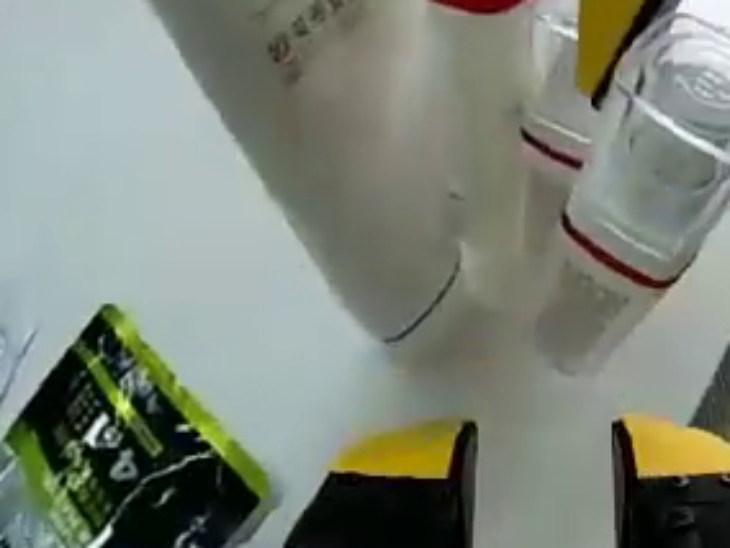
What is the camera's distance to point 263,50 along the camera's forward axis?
0.079m

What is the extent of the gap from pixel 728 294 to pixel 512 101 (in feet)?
0.419

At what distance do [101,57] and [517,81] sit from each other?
0.351m

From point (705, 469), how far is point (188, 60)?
10.6 cm

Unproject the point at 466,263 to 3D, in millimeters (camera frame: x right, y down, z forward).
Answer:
(40, -4, 213)

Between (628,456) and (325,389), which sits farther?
(325,389)

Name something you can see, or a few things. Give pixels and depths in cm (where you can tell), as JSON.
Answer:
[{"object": "round white table", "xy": [19, 165]}, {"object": "white REVITALIFT tube", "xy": [294, 11], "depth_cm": 7.9}, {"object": "clear-capped bottle", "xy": [641, 217]}]

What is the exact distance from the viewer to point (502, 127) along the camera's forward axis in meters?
0.141

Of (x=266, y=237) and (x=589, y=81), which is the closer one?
(x=589, y=81)

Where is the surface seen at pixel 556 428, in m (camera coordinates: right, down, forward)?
(0.063, 0.056, 0.177)

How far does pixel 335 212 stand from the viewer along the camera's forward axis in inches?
4.49

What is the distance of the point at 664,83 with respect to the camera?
0.234 feet

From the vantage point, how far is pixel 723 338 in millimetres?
174

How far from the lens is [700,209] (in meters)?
0.079

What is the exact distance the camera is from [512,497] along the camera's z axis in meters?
0.170

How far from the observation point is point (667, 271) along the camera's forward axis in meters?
0.092

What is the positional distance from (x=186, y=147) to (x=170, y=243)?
0.197ft
